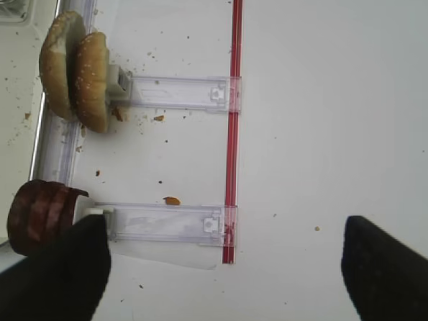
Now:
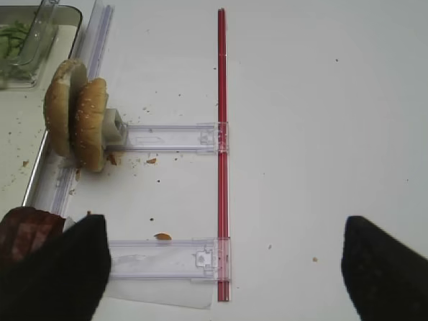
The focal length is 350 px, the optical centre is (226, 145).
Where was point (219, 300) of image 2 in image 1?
[223, 262]
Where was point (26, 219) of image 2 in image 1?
[36, 199]
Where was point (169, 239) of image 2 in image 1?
[178, 203]
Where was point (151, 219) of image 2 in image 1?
[159, 182]
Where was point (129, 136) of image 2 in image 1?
[134, 88]
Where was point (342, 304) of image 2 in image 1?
[336, 272]
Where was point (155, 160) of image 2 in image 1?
[162, 117]
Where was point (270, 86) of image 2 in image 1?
[291, 30]
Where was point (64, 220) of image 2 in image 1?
[75, 194]
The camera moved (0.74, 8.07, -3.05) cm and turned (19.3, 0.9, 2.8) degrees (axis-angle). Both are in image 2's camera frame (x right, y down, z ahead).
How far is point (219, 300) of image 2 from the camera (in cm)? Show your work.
In image 1: (223, 262)
Lens distortion: small
Without the rotation = (223, 262) rotated by (-19.3, -0.9, -2.8) degrees = (226, 416)
Shift in y = 416 - 300 = 116 px
Pixels from centre = 416 - 145 = 271 px
Depth = (focal length * move down - pixels from centre * move ahead) / shift = (350 * 8.07 - 271 * (-3.05)) / 116 = (2824.5 - (-826.55)) / 116 = 3651.05 / 116 = 31.5 cm
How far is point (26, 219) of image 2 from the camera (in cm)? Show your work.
In image 1: (36, 199)
Lens distortion: small
Without the rotation = (36, 199) rotated by (-19.3, -0.9, -2.8) degrees = (11, 344)
Shift in y = 344 - 219 = 125 px
Pixels from centre = 344 - 145 = 199 px
Depth = (focal length * move down - pixels from centre * move ahead) / shift = (350 * 8.07 - 199 * (-3.05)) / 125 = (2824.5 - (-606.95)) / 125 = 3431.45 / 125 = 27.5 cm
